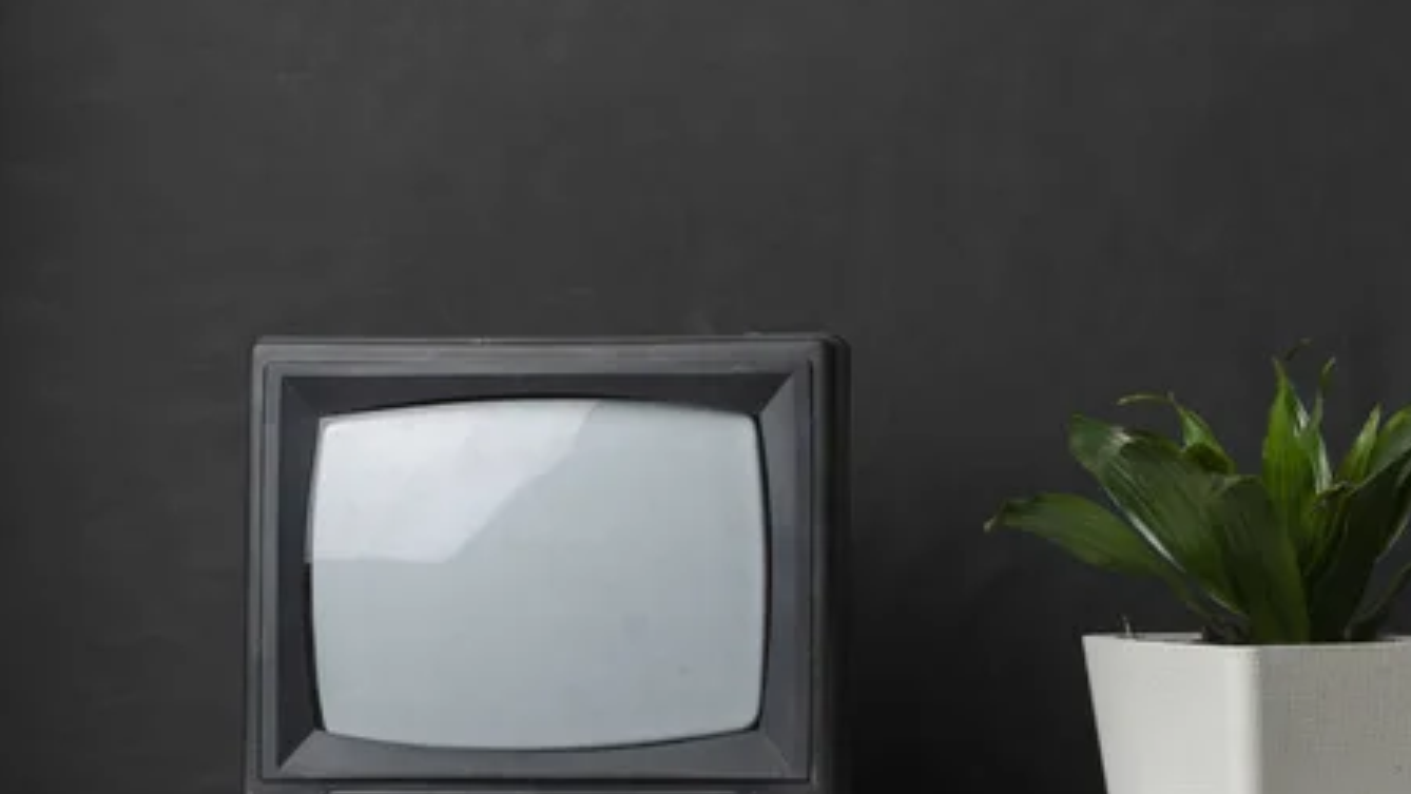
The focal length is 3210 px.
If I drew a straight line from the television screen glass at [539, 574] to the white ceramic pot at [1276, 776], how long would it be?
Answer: 1.1 feet
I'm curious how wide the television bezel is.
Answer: 0.8 feet
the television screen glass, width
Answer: 0.6 feet
